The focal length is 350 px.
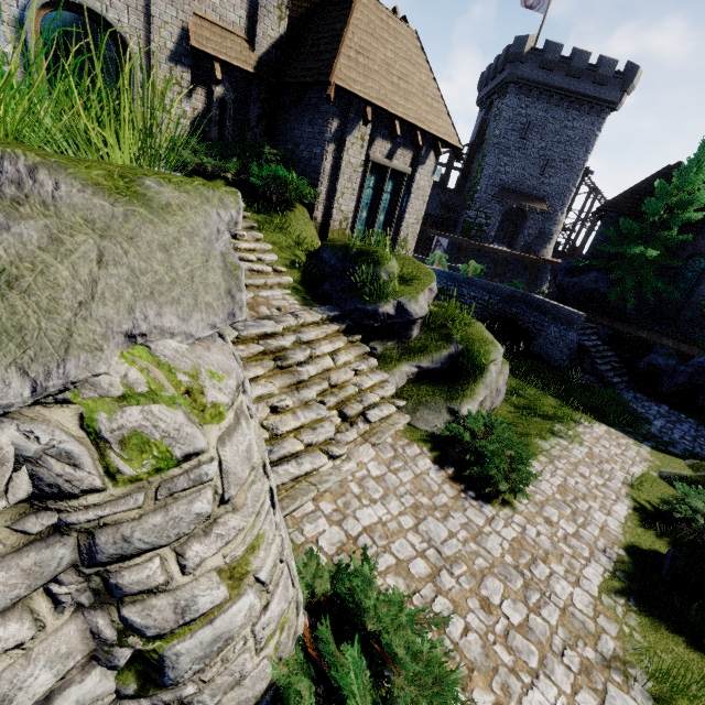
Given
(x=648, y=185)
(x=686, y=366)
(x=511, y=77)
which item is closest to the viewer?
(x=686, y=366)

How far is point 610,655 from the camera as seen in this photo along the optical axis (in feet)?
15.2

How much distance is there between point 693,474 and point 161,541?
13490 millimetres

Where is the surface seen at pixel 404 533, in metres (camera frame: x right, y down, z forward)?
(0.81, 2.82, 5.48)

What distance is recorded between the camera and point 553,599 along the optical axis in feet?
17.0

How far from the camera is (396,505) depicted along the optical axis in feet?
19.4

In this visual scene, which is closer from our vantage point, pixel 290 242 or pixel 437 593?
pixel 437 593

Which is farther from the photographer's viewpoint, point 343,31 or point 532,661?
point 343,31

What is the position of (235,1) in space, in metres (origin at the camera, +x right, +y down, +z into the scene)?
(-3.42, -10.24, 10.29)

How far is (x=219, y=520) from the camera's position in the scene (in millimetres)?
2014

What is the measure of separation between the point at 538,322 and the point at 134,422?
1971cm

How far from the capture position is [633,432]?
1254 cm

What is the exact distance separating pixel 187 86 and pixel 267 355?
9.25 metres

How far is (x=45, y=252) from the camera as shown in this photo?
147 cm

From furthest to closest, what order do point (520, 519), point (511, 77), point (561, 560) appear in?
point (511, 77)
point (520, 519)
point (561, 560)

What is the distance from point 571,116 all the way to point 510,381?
3337 cm

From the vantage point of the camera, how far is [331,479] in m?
5.73

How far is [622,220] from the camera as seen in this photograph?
1952 centimetres

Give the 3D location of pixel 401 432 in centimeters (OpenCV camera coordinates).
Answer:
(105, 172, 757)

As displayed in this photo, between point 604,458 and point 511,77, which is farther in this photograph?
point 511,77

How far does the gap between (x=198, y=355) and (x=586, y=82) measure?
44.3 meters

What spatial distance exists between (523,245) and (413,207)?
2893 centimetres

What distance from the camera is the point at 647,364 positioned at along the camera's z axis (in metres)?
16.8
